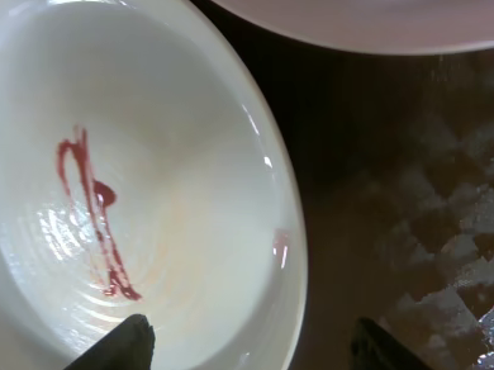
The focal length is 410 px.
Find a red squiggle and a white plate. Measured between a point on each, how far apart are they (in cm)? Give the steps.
Red squiggle: at (101, 198), depth ≈ 15.8 cm
White plate: at (65, 50), depth ≈ 14.7 cm
Difference in the image plane ≈ 5.5 cm
Depth difference = 15.8 - 14.7 = 1.1 cm
Distance = √(difference in the image plane² + depth difference²) = √(5.5² + 1.1²) = 5.6 cm
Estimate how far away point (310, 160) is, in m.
0.131
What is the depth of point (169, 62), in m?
0.132
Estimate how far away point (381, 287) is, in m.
0.134
